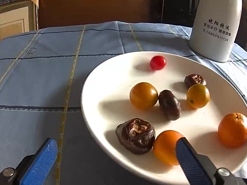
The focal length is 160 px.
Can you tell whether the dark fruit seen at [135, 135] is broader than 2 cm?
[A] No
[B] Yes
B
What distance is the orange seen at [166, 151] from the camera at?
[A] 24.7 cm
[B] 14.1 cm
B
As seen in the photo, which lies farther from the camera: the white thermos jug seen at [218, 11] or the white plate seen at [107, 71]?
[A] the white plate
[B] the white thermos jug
B
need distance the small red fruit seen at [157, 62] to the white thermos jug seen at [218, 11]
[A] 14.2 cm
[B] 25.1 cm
B
